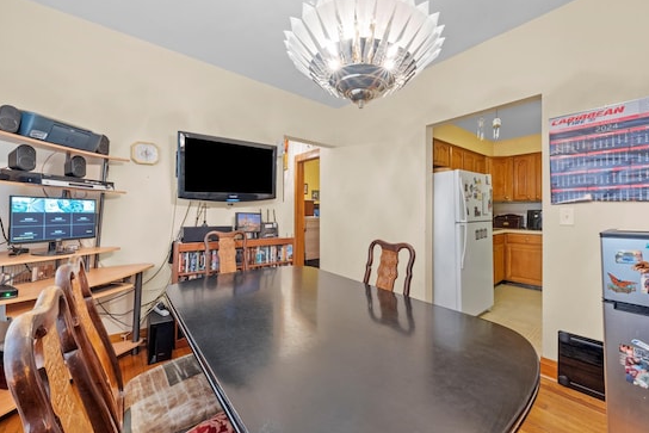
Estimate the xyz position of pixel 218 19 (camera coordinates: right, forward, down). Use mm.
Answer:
(-832, 2320, -1567)

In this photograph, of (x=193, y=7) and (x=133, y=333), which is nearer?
(x=193, y=7)

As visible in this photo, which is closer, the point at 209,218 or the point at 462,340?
the point at 462,340

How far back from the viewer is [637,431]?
1337 mm

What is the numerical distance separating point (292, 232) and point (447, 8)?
2.78 meters

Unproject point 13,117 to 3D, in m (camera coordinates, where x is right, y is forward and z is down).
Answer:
(-1.91, 1.89, -0.62)

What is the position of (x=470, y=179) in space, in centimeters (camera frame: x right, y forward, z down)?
(164, 314, -42)

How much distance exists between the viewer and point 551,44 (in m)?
2.06

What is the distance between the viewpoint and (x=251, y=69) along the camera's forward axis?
10.2 feet

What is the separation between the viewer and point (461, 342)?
3.40 feet

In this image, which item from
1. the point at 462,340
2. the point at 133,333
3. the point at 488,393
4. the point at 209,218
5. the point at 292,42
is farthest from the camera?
the point at 209,218

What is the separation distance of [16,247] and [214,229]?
1335mm

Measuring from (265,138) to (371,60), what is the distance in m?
2.35

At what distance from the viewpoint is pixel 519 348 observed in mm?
990

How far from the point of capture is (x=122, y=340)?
8.60 ft

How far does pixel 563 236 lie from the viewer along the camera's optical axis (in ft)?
6.67

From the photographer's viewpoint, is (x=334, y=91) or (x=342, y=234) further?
(x=342, y=234)

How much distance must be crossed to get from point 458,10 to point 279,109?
84.9 inches

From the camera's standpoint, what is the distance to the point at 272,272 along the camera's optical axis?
220 centimetres

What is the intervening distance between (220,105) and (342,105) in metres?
1.62

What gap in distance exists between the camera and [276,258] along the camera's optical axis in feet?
10.7

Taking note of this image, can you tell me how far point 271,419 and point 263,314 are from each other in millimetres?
679

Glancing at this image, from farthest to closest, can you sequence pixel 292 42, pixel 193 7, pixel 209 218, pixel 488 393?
pixel 209 218 > pixel 193 7 > pixel 292 42 > pixel 488 393
